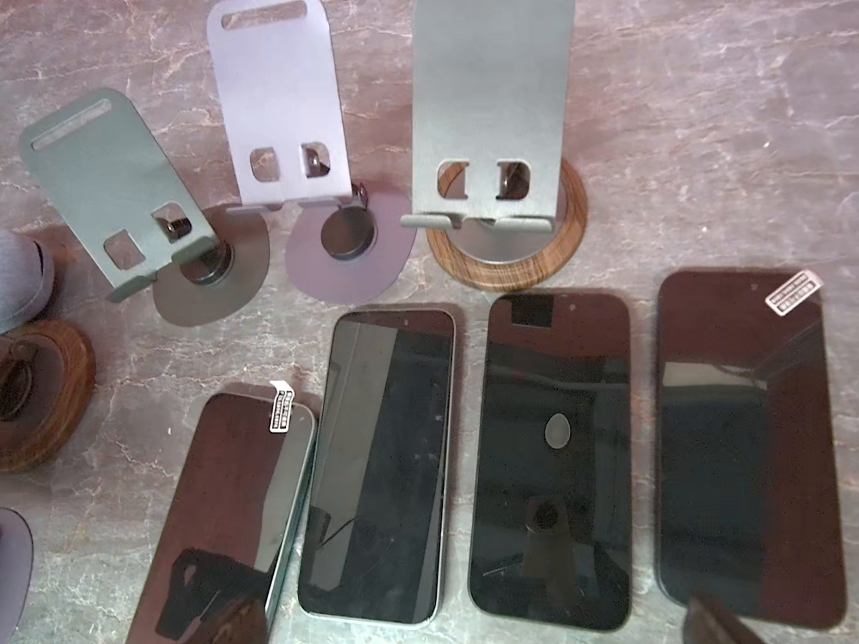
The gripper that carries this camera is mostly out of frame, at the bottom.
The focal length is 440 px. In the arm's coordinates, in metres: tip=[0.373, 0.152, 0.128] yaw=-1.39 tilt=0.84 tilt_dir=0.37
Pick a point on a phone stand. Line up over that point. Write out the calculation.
Phone stand: at (499, 194)
Spot straight below the gripper: (509, 584)
Error right in the image ≈ 0.008 m (measured in the arm's xy plane; from this camera angle, the point appears left of the landing spot)
Error up in the image ≈ 0.154 m
Image right, in the arm's axes = (cos(yaw), sin(yaw)) = (cos(-1.39), sin(-1.39)) = (0.180, -0.984)
Image up, in the arm's axes = (-sin(yaw), cos(yaw)) = (0.984, 0.180)
Move = error right × image right + error up × image up = 0.008 × (0.180, -0.984) + 0.154 × (0.984, 0.180) = (0.153, 0.020) m
Target = tip + move = (0.373, 0.152) + (0.153, 0.020) = (0.526, 0.172) m
Distance to move = √(0.153² + 0.020²) = 0.154 m
Already lined up (within 0.02 m)? 0.154 ≥ 0.02, so no
